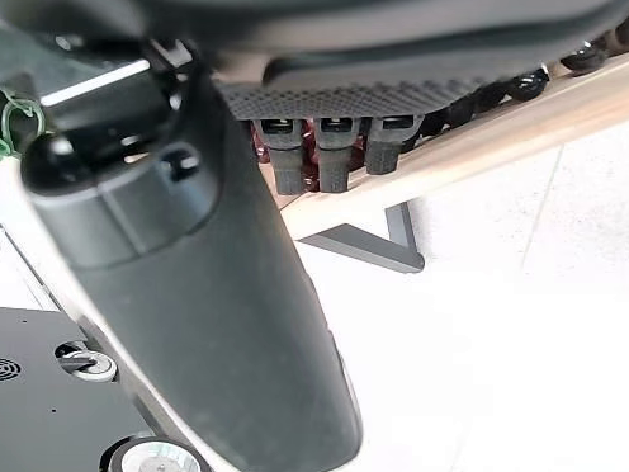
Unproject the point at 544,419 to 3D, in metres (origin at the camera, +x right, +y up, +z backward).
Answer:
(0.250, -0.201, -0.437)

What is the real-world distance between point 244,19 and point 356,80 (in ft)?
0.07

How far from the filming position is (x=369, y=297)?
587mm

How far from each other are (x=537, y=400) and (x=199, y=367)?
1.623ft

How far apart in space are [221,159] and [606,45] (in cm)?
14.9

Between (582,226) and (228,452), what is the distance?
1.682 ft

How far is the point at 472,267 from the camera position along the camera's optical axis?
519 mm

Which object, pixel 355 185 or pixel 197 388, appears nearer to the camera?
pixel 197 388

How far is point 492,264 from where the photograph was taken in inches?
19.95

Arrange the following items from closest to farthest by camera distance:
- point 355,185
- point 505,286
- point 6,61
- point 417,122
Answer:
point 6,61, point 417,122, point 355,185, point 505,286

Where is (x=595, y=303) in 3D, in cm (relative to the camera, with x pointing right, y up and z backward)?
(30.5, -7.4, -44.0)

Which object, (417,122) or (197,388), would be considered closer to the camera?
(197,388)

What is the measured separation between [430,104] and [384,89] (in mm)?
12

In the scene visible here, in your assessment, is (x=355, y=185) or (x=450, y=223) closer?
(x=355, y=185)

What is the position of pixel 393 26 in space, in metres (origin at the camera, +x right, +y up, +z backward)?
(0.010, 0.026, -0.048)

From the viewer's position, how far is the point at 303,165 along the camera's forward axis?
14.6 cm

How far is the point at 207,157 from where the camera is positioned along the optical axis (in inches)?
2.07

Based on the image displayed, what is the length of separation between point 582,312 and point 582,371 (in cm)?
6.2

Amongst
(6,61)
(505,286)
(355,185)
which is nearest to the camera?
(6,61)

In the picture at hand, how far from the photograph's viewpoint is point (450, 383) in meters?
0.50

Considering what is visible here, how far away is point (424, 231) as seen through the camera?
0.57m

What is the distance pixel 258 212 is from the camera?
60mm

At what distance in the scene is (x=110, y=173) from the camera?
0.05 m
